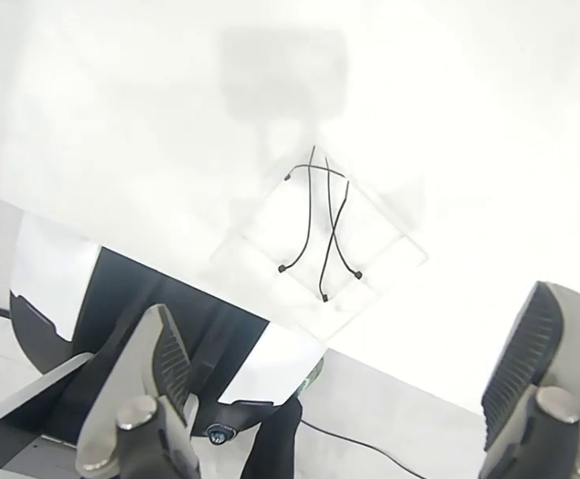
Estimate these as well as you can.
Operator: Find which of the point at [206, 243] and the point at [445, 412] lies farther from the camera.
Robot: the point at [445, 412]
Operator: Tell me how far it is between the point at [248, 238] and the point at [445, 412]. Report lengths in cm.
Robot: ~125 centimetres
Operator: Compare the point at [15, 401] with the point at [521, 273]: which one is closer to the camera?
Robot: the point at [521, 273]
Operator: How far into the scene is the point at [288, 44], counting from the camera? Report lengths in cm.
Robot: ~20 centimetres
Operator: Of the point at [471, 55] and the point at [248, 238], which is a longer way from the camera?
Robot: the point at [248, 238]
Operator: How much is the distance from the point at [471, 55] to the point at [206, 243]? Report lengths in cm.
Robot: ~20 centimetres
